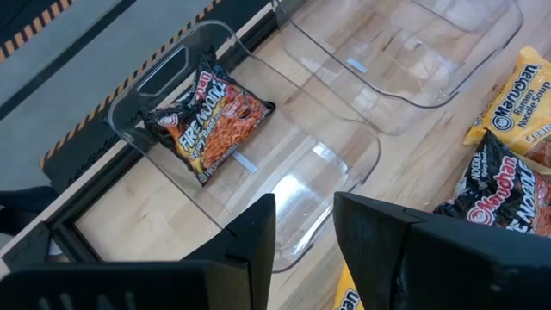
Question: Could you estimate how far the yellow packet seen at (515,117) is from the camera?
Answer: 33.9 cm

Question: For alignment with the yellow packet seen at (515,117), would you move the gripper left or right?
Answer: right

